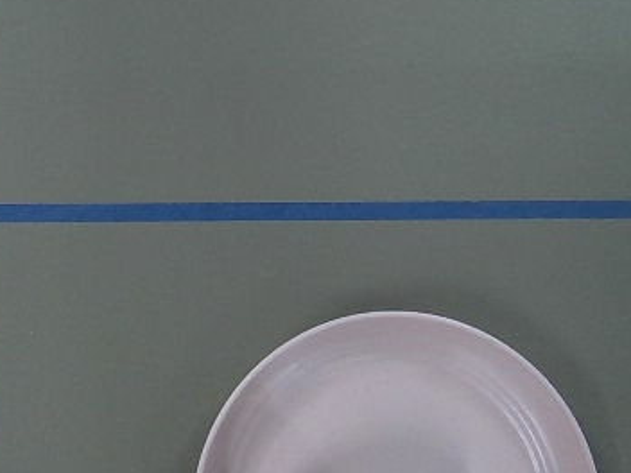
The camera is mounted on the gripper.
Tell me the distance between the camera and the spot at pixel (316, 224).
Looks like 0.450 meters.
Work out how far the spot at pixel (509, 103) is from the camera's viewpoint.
I'd say 0.475 meters.
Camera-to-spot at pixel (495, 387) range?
About 0.428 meters.
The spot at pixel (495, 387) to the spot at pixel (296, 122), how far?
About 0.176 meters, straight-line.
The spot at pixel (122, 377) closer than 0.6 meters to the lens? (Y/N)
Y
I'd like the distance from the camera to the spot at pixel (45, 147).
Roughly 0.445 meters.
